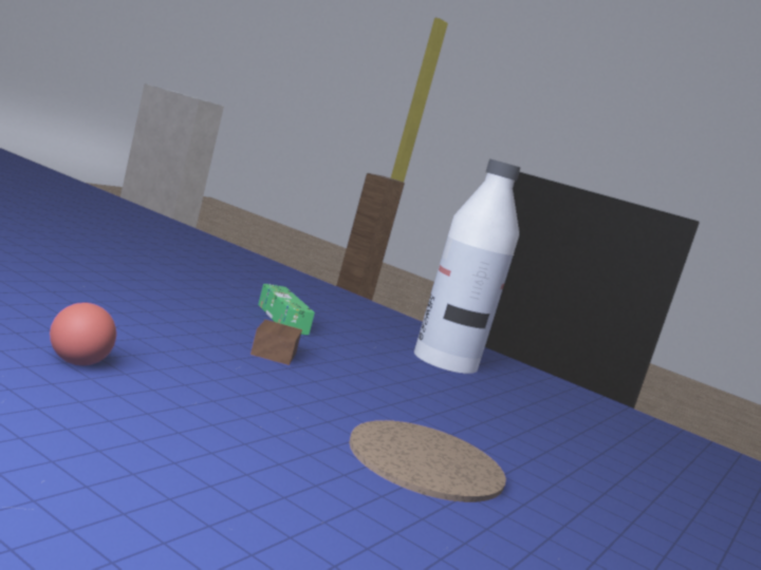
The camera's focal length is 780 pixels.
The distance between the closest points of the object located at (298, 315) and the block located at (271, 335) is 0.054 metres.
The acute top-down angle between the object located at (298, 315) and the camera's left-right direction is 64°.
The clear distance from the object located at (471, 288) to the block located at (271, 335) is 0.142 metres.
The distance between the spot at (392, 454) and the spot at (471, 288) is 0.261 metres.
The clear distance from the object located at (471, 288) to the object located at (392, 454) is 0.180 metres.
